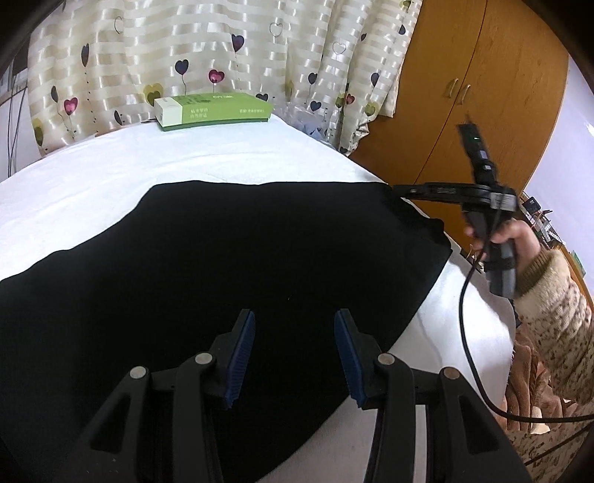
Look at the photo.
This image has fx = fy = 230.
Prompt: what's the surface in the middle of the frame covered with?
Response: It's covered with a black cloth lying over a white one.

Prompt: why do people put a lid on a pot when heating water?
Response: The lid keeps heat and steam in, so the water boils sooner.

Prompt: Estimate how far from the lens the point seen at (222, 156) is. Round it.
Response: 0.28 m.

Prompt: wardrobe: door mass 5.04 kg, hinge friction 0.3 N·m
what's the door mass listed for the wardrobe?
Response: The wardrobe's door mass is listed as 5.04 kg.

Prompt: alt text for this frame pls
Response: Wrist view of open gripper, with a hand holding a second device

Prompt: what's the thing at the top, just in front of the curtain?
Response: It's a green and white box.

